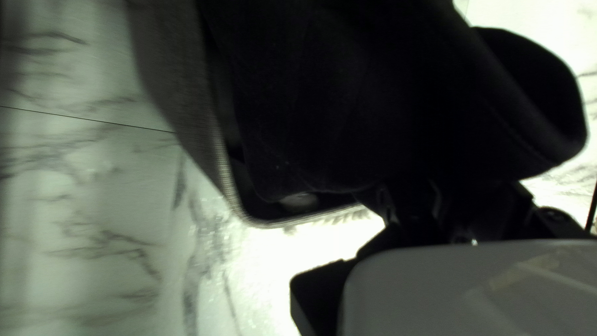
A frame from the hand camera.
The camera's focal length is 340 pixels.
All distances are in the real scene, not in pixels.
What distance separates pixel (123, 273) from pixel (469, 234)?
About 32.3 cm.

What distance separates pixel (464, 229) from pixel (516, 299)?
About 8.3 cm.

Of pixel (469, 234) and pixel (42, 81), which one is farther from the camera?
Pixel (42, 81).

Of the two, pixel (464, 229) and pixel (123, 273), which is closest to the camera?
Pixel (464, 229).

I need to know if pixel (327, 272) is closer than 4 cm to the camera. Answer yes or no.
No.

